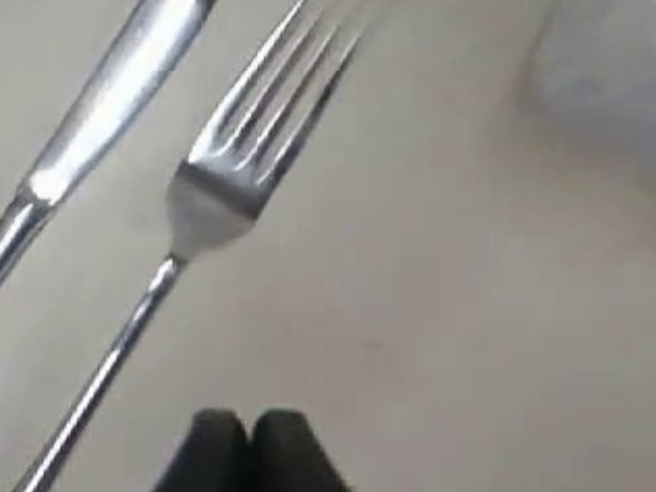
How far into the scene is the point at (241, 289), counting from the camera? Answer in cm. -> Approximately 27.3 cm.
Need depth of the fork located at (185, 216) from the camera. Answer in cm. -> 27.0 cm.
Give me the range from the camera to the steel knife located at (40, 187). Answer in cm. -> 26.3 cm.
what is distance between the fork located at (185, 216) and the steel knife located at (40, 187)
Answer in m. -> Around 0.039 m.
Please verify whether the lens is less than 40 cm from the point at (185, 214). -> yes
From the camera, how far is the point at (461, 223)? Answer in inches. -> The depth is 11.1 in.
